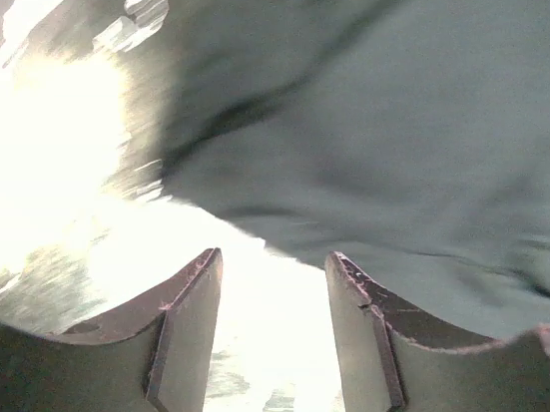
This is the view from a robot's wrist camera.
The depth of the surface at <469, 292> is 288 millimeters.
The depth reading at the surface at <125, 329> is 74 millimeters.
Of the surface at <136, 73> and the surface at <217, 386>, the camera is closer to the surface at <136, 73>.
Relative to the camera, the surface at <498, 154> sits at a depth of 257 millimeters.
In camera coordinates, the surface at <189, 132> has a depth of 200 millimeters.
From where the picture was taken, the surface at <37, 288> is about 206 millimeters away.
